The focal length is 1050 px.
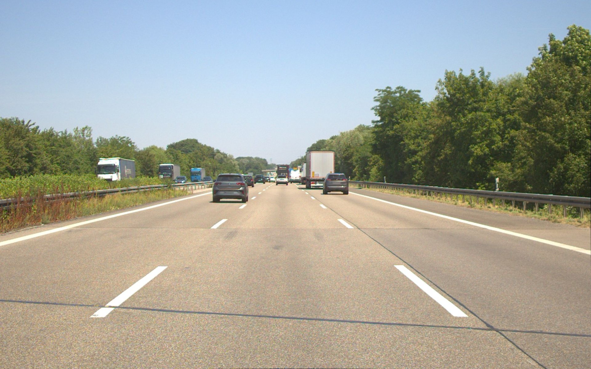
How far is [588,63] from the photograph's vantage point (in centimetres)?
4761

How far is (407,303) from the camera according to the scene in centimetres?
1182

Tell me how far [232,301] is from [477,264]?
20.0 feet

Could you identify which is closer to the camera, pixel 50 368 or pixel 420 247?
pixel 50 368

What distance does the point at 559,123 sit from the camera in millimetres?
47445

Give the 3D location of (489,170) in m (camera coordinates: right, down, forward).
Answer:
(13.77, -0.70, 74.01)

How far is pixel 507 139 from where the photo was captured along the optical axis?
239ft

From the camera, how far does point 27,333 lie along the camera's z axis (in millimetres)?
9658

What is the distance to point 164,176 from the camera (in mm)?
68073

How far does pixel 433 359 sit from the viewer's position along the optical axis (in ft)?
27.7

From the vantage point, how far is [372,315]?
10.9 m

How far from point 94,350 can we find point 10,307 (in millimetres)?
3016

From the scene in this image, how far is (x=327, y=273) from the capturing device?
1530 cm

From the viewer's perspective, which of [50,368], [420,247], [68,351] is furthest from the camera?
[420,247]

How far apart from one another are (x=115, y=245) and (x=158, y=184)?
143ft

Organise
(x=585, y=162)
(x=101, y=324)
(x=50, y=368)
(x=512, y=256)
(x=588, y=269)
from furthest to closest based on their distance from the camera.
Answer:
(x=585, y=162), (x=512, y=256), (x=588, y=269), (x=101, y=324), (x=50, y=368)

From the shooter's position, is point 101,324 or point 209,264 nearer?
point 101,324

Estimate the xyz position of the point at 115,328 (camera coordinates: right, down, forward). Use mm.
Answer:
(-1689, 1400, 10029)

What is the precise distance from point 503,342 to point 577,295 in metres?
3.85

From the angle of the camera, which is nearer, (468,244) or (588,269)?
(588,269)

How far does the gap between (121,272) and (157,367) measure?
7.40 m

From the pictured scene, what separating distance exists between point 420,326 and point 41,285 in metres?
5.64

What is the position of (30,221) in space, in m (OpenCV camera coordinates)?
(-7.01, 1.08, 28.15)
